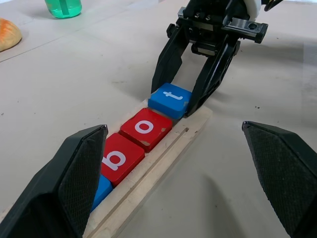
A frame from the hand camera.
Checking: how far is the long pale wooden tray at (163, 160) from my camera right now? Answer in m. 0.141
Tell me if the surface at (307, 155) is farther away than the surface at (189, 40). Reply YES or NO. NO
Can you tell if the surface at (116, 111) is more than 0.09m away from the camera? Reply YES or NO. YES
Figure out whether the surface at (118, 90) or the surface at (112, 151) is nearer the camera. surface at (112, 151)
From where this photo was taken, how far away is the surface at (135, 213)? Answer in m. 0.117
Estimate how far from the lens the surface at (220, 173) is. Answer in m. 0.135
